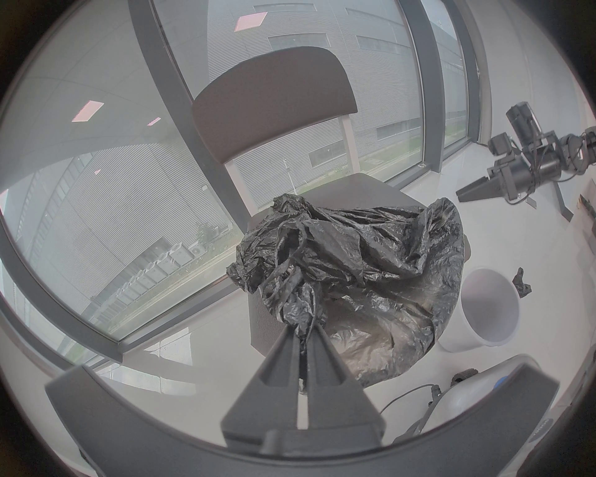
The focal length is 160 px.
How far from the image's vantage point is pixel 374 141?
0.795 metres

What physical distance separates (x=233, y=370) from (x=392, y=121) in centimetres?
154.2

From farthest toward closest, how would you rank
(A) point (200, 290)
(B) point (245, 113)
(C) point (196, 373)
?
(A) point (200, 290)
(C) point (196, 373)
(B) point (245, 113)

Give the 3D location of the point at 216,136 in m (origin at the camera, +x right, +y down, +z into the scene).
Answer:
(-0.185, -0.230, 0.296)

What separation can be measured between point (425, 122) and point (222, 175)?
1422 mm

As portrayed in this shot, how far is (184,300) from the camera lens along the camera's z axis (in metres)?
0.754

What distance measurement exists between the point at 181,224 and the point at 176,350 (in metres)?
0.677

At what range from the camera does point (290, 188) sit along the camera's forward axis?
2.383ft

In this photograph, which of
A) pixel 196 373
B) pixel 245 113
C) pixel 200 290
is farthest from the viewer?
pixel 200 290

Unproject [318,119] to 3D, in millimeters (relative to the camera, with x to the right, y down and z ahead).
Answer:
(47, -295, 336)

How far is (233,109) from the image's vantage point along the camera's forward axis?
274mm

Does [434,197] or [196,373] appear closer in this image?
[196,373]

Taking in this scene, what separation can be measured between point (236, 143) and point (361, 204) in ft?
1.020

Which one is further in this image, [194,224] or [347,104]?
[194,224]

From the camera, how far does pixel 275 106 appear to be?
29.5 centimetres

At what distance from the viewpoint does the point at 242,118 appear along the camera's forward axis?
29.1 cm

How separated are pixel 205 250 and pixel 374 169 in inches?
41.29

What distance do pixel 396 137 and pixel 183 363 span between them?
5.836ft

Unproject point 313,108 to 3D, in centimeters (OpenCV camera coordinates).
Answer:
(3.5, -31.3, 31.8)

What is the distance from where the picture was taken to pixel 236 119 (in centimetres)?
28.8

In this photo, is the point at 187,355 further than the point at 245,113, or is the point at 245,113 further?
the point at 187,355

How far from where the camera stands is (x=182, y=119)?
0.952 ft

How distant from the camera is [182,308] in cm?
72.8
